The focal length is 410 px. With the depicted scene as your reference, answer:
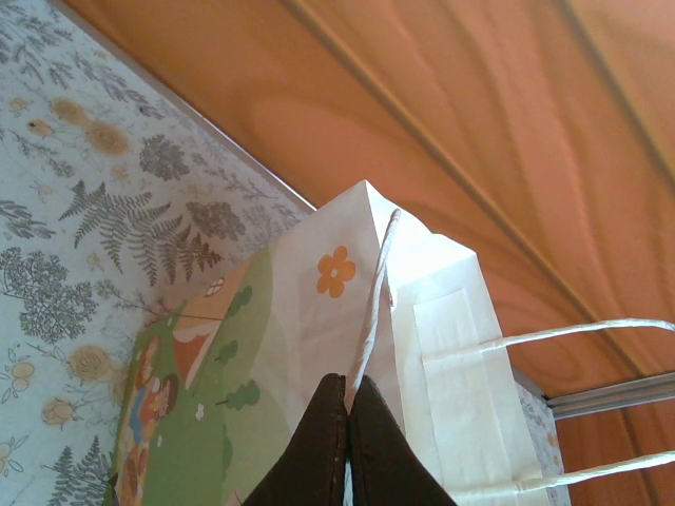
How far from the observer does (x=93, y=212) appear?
14.84 inches

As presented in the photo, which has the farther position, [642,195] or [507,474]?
[642,195]

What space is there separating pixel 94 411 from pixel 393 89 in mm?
451

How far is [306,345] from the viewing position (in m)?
0.190

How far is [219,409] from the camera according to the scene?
222 mm

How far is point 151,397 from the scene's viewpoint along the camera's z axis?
0.948 feet

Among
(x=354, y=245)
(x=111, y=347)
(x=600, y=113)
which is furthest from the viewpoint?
(x=600, y=113)

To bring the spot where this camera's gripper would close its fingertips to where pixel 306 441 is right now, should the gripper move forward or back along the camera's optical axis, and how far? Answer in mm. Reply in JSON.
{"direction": "back", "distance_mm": 32}

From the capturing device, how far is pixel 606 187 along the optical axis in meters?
0.550

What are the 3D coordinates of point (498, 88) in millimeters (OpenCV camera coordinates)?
(189, -193, 481)

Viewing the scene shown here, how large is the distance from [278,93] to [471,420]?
17.54 inches

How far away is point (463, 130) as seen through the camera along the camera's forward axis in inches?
20.67

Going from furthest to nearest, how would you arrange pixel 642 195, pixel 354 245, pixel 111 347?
pixel 642 195
pixel 111 347
pixel 354 245

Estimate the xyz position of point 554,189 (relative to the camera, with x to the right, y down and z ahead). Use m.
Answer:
(0.299, -0.087, 0.566)

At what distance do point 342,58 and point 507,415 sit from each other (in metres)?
0.421

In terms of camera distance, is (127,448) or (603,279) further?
(603,279)

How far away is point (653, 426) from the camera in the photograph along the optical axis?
78.7 centimetres

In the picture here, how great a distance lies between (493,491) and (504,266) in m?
0.523

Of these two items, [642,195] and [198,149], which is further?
[642,195]

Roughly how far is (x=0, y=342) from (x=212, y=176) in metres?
0.275

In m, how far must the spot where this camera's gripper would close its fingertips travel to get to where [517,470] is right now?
0.164

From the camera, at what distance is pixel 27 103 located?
377 mm

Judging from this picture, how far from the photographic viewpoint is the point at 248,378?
8.40 inches

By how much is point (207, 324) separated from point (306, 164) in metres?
0.371

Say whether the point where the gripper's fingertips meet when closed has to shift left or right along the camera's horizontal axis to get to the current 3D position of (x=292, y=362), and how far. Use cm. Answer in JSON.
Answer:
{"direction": "left", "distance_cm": 2.3}

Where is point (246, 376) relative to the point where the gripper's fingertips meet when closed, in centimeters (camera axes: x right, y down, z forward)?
(-5.0, 3.3, 12.0)

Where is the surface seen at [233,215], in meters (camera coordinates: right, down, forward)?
(-0.126, -0.044, 0.496)
